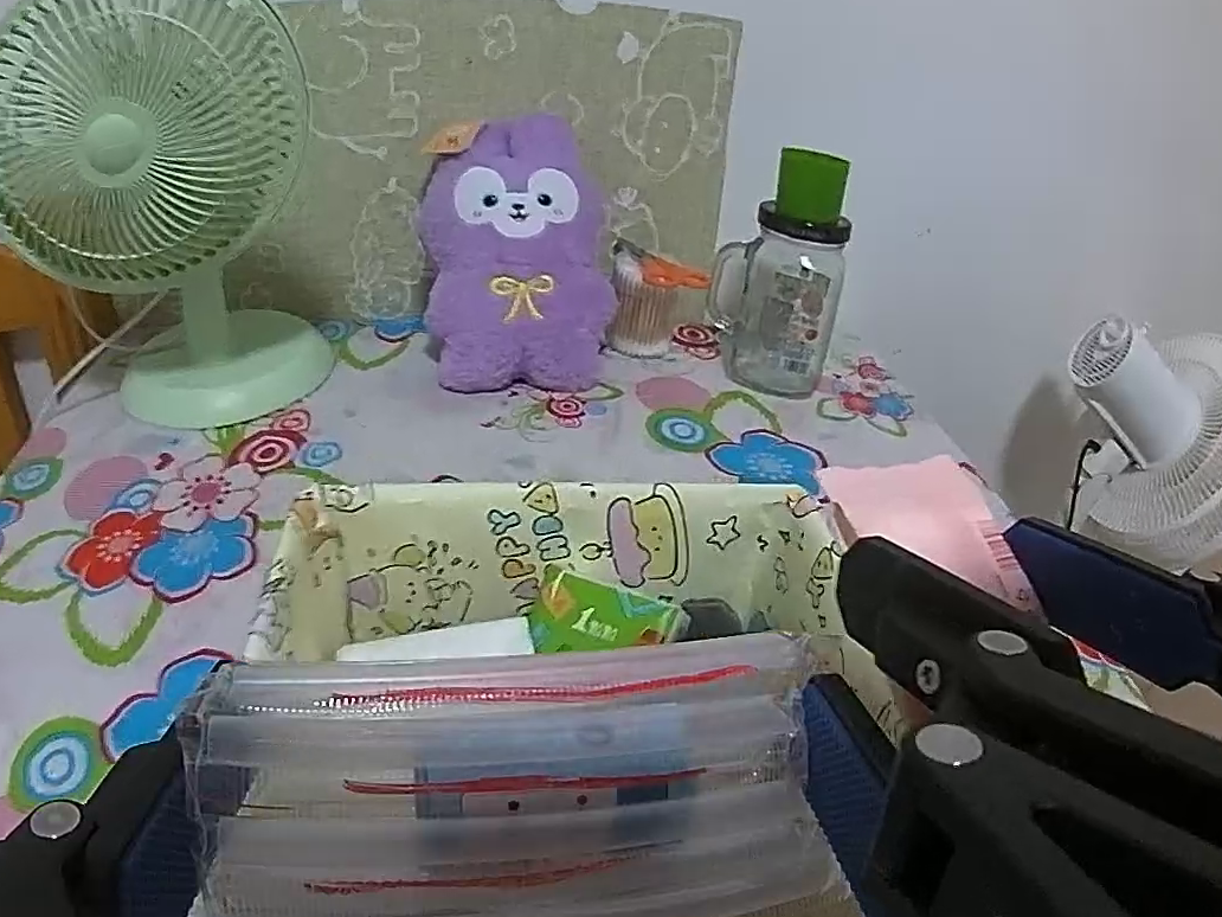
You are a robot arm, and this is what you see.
Let me know whether the purple plush bunny at (514, 210) exceeds 300 mm in width.
Options: Yes | No
No
Depth estimate for the green lid at (810, 193), please.
Options: 463 mm | 955 mm
463 mm
Compute the depth of the green desk fan at (139, 97) in camera coordinates.
Options: 144 mm | 313 mm
313 mm
